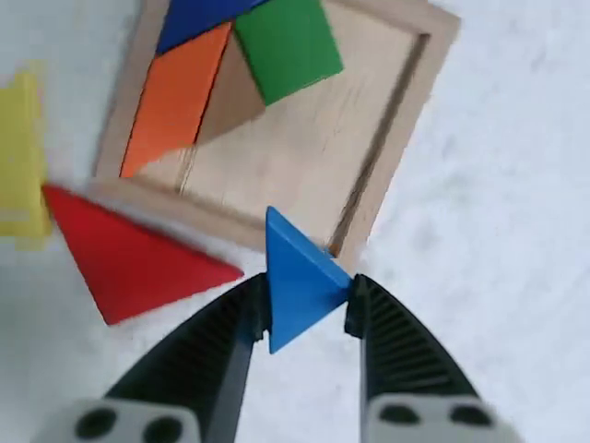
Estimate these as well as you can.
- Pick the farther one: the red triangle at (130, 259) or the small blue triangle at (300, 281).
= red triangle
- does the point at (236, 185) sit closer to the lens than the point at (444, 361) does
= no
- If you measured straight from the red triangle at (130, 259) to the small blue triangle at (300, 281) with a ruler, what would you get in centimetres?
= 10.0
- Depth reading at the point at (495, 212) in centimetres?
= 19.5
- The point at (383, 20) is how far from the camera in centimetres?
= 16.9
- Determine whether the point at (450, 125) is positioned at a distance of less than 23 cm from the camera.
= yes
